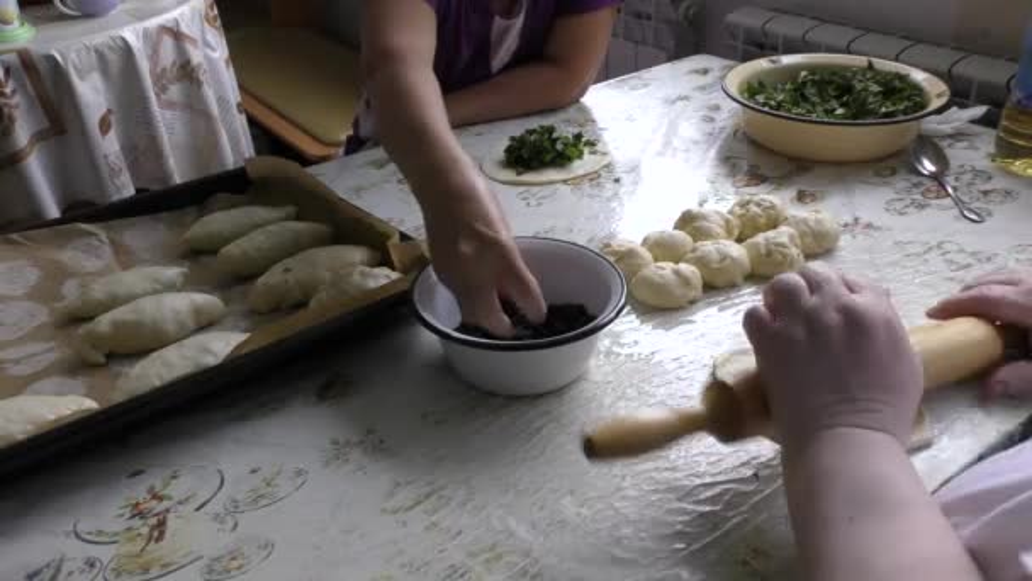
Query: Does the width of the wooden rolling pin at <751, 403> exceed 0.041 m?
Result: Yes.
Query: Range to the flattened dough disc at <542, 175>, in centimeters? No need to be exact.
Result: 135
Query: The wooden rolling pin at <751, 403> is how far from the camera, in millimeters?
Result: 919
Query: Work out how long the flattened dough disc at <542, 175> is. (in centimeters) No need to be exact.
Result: 15
